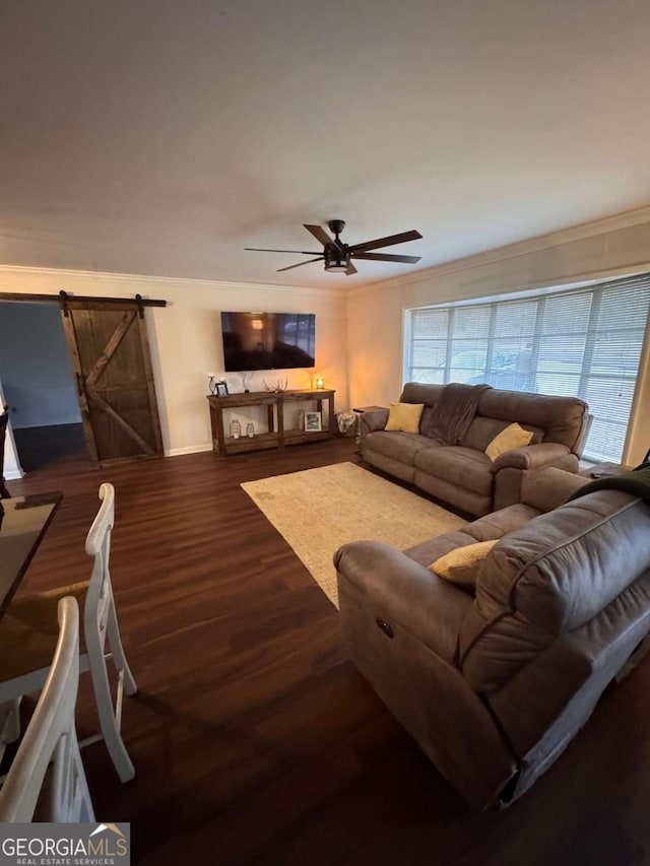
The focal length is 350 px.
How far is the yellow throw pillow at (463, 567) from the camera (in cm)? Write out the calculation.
Edges: (492, 539), (466, 588)
Actual span ≈ 20.7 cm
Span in pixels = √((492 - 466)² + (588 - 539)²) = 55 px
Distance from the camera = focal length · actual span / span in pixels = 350 · 20.7 / 55 = 131.7 cm
